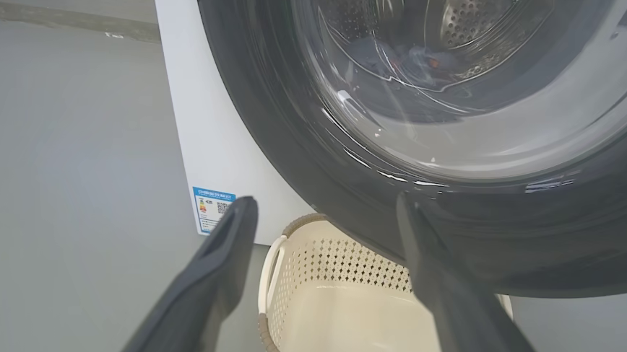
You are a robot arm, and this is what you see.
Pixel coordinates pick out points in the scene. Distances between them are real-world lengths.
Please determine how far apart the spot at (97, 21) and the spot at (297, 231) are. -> 105.1 centimeters
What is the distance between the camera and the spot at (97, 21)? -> 109.7 centimeters
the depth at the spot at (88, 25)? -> 112.8 centimeters
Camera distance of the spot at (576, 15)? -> 31.5 centimeters
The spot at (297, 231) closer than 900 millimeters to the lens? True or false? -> True
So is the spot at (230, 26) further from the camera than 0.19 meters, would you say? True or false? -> True
